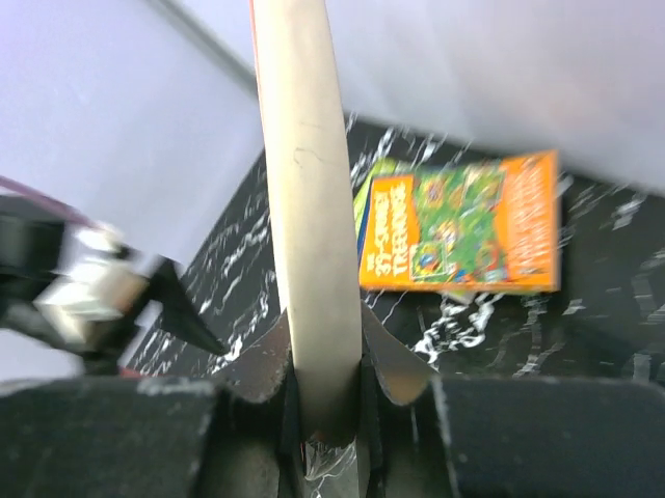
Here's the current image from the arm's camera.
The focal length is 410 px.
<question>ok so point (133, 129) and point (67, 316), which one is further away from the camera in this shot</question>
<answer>point (133, 129)</answer>
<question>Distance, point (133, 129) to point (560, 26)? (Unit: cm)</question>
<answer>about 64.1 centimeters</answer>
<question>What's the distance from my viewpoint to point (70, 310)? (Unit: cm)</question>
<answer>about 30.4 centimeters</answer>
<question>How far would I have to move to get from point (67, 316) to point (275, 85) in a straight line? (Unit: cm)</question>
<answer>about 32.0 centimeters</answer>
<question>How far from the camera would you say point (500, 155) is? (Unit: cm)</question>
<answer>about 47.9 centimeters</answer>
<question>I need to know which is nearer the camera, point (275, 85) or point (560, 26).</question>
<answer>point (275, 85)</answer>
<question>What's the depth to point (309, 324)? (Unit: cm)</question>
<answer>about 7.7 centimeters</answer>
